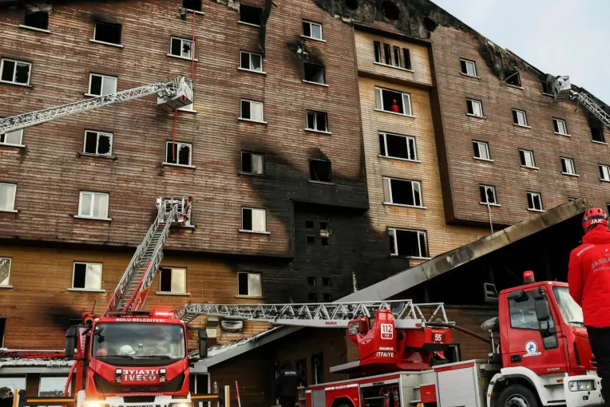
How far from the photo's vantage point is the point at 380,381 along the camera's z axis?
39.2 ft

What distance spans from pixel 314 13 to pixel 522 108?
1340cm

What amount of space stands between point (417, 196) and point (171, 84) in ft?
43.4

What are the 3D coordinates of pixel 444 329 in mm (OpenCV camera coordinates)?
(2959, 2670, 12799)

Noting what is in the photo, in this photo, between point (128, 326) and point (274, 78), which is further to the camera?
point (274, 78)

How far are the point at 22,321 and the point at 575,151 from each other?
1194 inches

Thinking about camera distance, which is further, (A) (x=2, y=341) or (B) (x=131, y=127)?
(B) (x=131, y=127)

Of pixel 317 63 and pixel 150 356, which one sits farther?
pixel 317 63

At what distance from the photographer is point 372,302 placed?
53.7 ft

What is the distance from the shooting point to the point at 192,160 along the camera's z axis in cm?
2715

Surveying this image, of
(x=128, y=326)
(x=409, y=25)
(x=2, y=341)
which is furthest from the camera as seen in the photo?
(x=409, y=25)

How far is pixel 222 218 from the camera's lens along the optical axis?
26534mm

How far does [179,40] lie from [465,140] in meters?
15.5

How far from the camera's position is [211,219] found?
26320mm

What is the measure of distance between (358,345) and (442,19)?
2780 centimetres

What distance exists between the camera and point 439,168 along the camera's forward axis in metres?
32.4

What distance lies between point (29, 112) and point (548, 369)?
2222cm

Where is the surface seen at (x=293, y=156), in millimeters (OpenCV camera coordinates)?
(-530, -2188, 28932)

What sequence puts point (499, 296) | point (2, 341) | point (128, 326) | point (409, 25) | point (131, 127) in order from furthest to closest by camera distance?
point (409, 25) > point (131, 127) > point (2, 341) > point (128, 326) > point (499, 296)

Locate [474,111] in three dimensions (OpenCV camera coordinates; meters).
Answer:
(9.56, -5.19, 34.21)

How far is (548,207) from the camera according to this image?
3290 centimetres

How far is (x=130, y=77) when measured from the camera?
90.8 ft

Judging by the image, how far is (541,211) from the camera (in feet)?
107
